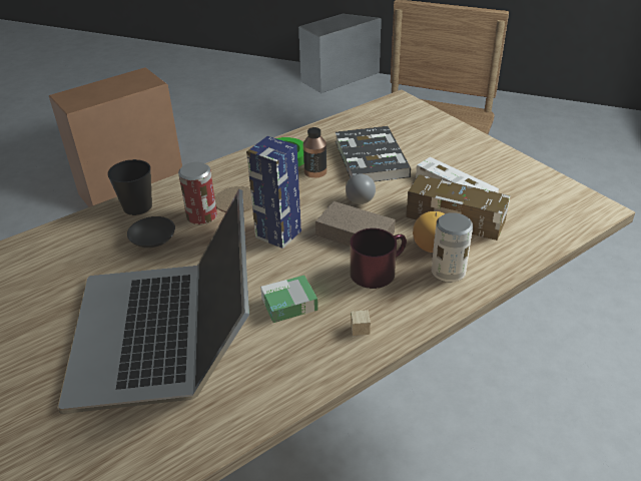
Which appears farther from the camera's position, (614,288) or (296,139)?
(614,288)

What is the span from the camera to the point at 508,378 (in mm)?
2158

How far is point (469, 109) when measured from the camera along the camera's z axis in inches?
103.19

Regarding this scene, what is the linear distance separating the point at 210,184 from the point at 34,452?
61.5 cm

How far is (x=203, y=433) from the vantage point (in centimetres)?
101.6

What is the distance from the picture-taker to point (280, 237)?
1.341m

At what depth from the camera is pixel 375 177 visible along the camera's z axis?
153.6 centimetres

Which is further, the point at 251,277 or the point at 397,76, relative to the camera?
the point at 397,76

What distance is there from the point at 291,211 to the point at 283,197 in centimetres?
5.4

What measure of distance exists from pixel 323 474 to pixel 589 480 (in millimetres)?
749

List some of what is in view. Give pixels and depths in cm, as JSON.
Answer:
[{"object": "book", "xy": [373, 153], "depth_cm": 158.5}, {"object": "cup", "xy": [134, 190], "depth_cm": 141.1}, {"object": "box", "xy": [349, 222], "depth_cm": 135.8}]

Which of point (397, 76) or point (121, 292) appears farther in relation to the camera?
point (397, 76)

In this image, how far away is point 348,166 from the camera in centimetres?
157.0

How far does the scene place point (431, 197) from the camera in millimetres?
1372

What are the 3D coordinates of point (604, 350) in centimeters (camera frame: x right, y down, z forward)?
(95.7, 37.0, 224.1)

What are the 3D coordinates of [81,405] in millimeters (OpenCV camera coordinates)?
(-376, 259, 1048)

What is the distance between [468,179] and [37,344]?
0.933m

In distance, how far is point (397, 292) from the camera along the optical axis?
1.250 metres
